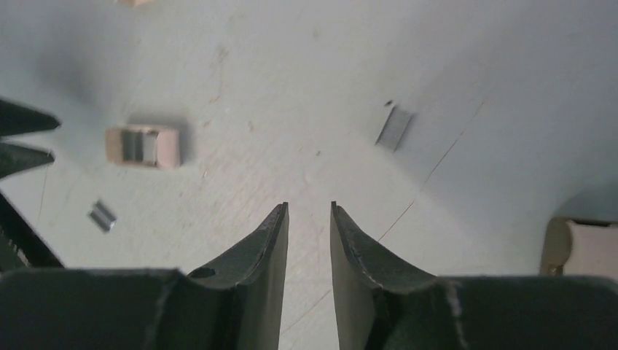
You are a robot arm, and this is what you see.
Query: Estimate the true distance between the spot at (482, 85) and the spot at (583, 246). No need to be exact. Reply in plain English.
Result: A string stretched from the spot at (482, 85) to the spot at (583, 246) would measure 10 cm.
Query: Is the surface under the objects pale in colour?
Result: Yes, it is pale.
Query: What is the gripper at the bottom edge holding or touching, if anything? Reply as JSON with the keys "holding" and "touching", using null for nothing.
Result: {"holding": null, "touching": null}
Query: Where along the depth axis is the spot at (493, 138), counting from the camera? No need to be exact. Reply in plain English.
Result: Seen from the camera, the spot at (493, 138) lies at a depth of 18 cm.
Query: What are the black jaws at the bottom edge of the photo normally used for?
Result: Grasping and picking up objects
